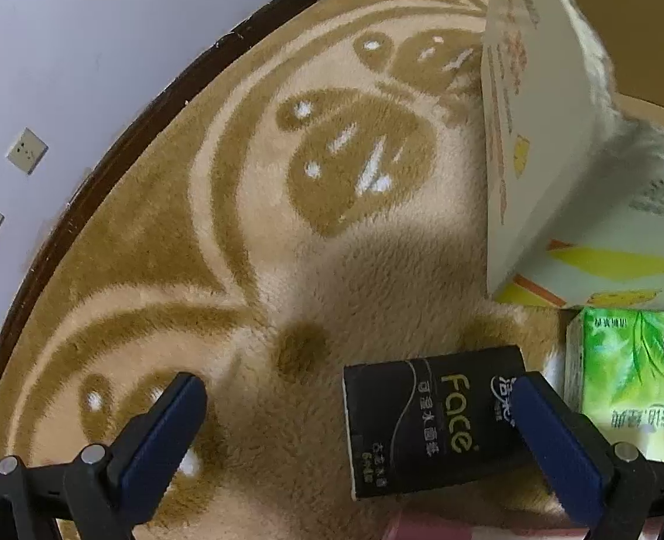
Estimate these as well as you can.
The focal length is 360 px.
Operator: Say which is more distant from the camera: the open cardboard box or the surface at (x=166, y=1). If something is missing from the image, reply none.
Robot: the surface at (x=166, y=1)
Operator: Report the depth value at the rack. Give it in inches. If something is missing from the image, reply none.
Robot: none
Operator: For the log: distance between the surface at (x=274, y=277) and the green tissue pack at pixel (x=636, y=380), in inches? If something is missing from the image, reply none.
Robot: 6.4 inches
